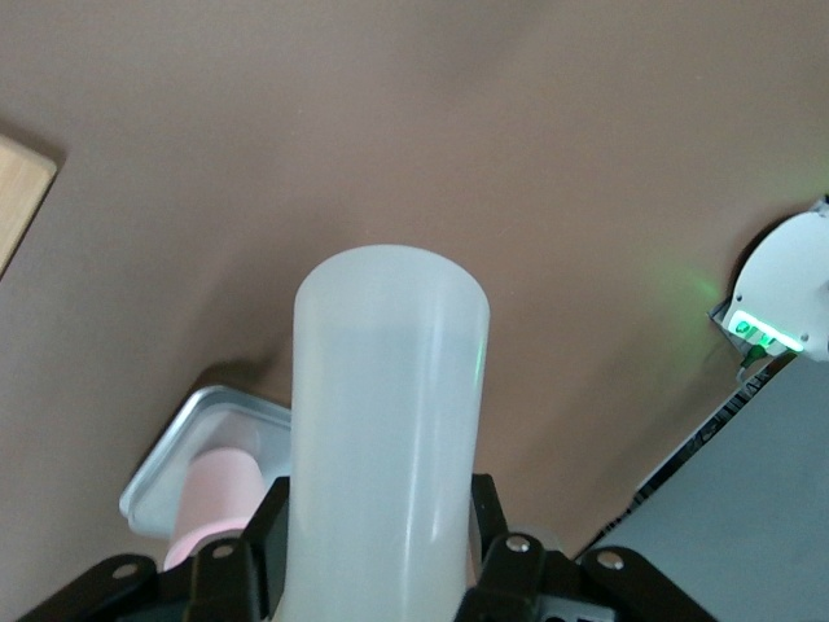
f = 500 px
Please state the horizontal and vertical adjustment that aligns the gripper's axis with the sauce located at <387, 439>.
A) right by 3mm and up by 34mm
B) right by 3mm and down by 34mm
A
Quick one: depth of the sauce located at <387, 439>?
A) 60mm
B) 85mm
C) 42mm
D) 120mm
D
